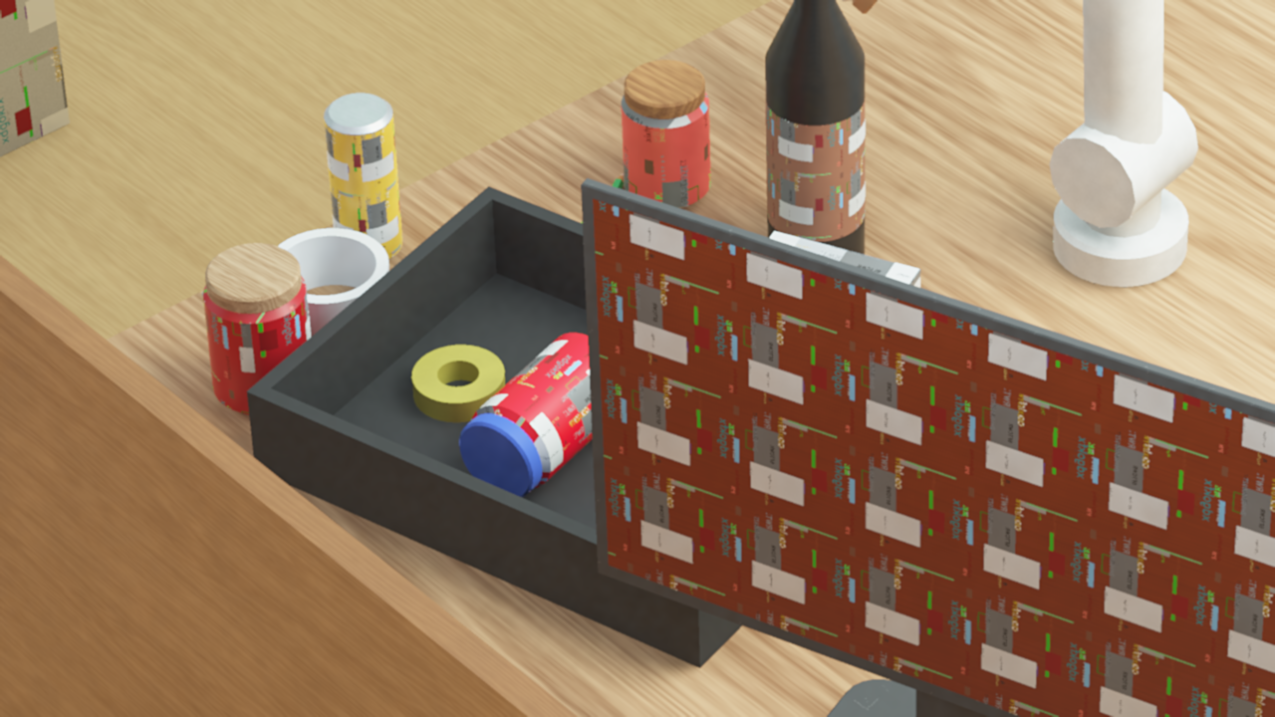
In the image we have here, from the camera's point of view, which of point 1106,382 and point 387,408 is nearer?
point 1106,382

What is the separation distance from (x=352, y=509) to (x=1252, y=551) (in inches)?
31.54

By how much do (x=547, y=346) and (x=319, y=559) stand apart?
96.3 centimetres

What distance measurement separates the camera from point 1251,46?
3.880m

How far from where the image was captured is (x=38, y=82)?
4982mm

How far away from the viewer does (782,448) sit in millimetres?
3069

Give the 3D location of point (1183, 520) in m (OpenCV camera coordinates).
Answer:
(0.339, 0.100, 2.917)

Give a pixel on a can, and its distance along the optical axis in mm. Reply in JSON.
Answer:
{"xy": [364, 168], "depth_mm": 3617}

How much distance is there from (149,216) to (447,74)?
39.1 cm

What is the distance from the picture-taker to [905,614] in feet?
10.163

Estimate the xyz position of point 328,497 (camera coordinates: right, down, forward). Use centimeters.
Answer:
(-22.7, 10.2, 345.4)

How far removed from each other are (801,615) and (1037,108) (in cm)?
79.7

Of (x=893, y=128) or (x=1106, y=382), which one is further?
(x=893, y=128)

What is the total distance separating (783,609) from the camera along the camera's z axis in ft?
10.360

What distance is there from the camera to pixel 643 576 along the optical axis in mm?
3212

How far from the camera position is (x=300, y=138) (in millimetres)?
5013

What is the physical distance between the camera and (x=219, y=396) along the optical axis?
11.616 ft
